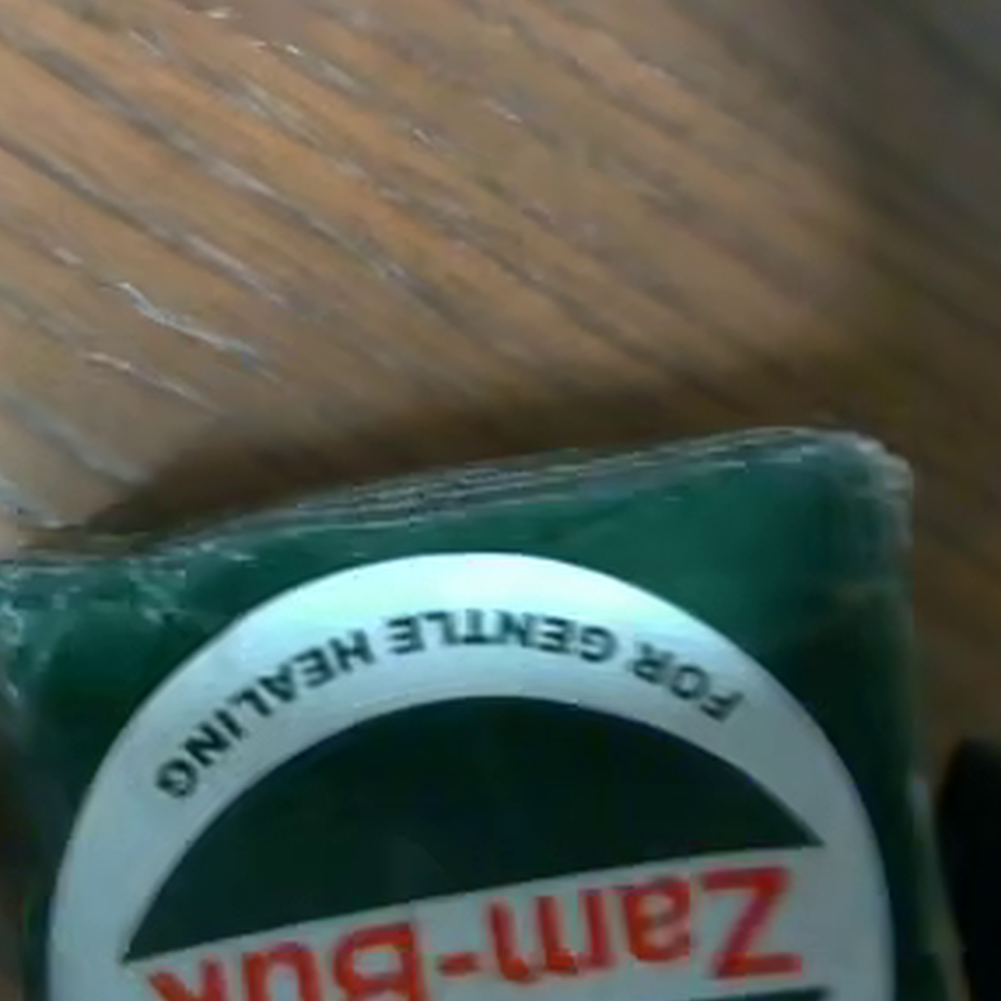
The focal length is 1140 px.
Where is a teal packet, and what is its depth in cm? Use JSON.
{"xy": [460, 726], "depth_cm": 7.7}
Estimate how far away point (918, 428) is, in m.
0.10
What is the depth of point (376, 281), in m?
0.10
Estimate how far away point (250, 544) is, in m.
0.08
